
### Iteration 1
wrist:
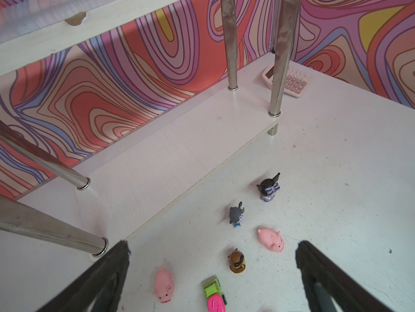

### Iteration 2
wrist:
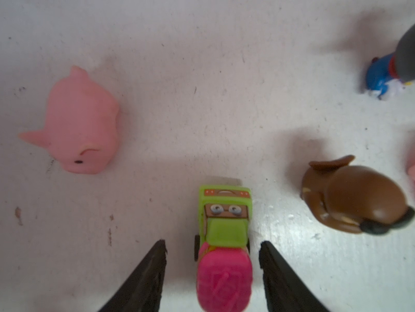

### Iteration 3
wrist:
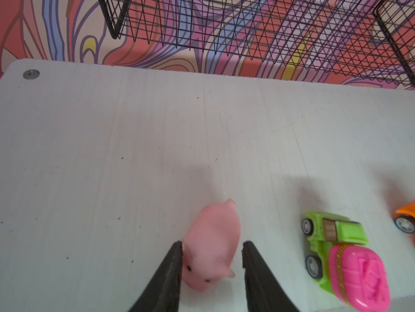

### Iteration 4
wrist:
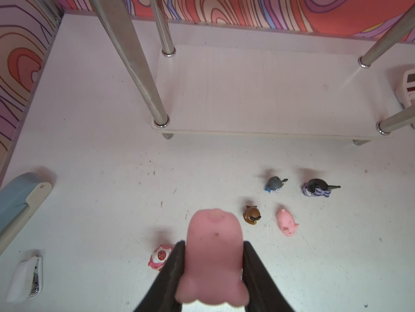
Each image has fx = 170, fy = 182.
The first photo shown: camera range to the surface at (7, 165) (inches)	19.1
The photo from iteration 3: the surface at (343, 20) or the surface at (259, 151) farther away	surface at (343, 20)
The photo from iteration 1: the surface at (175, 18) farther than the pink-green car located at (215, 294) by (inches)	9.2
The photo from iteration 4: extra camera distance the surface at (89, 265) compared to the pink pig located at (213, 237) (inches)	9.8
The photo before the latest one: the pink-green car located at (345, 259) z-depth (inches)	3.8
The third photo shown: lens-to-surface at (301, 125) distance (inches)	6.9
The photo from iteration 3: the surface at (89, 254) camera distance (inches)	4.3
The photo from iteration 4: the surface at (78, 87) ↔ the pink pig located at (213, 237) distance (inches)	20.0
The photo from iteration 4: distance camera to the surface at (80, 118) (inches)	16.1
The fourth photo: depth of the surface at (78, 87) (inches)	16.9
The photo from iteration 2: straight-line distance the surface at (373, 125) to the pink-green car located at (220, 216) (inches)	4.2
